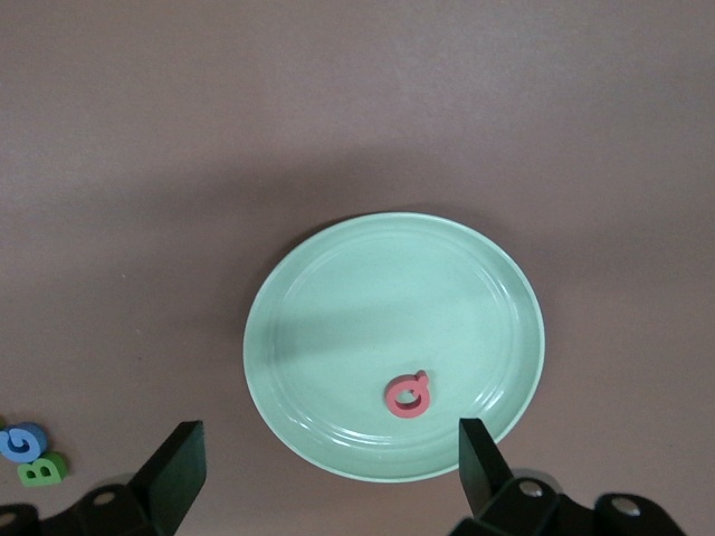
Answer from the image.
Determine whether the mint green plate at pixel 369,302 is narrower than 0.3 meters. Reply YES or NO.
YES
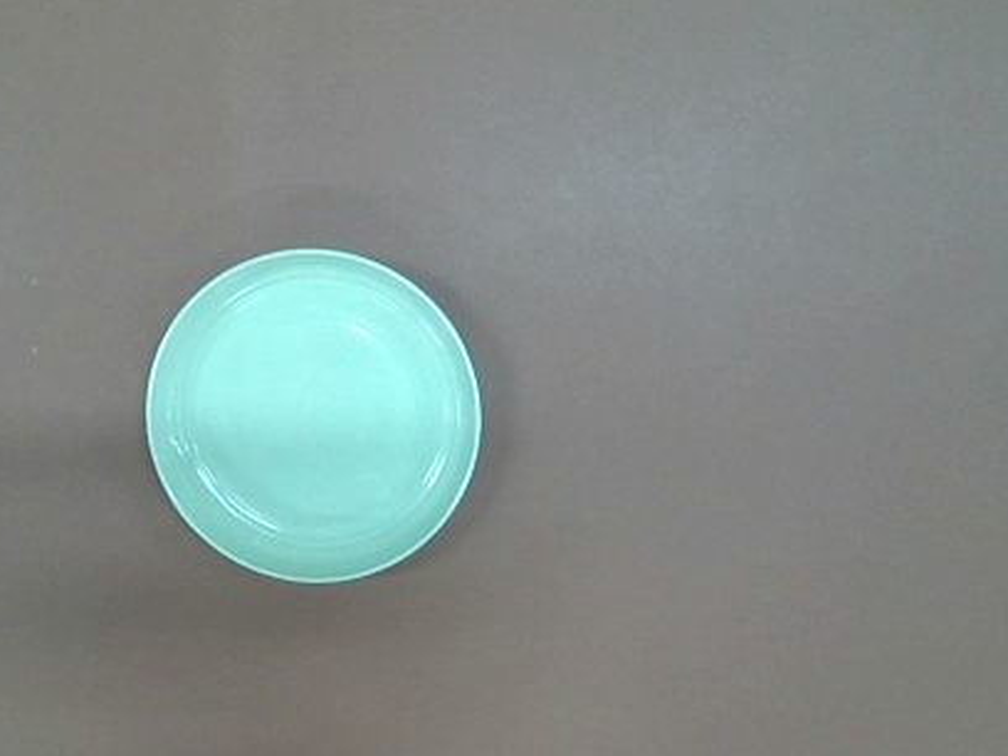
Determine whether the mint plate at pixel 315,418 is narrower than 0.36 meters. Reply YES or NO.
YES
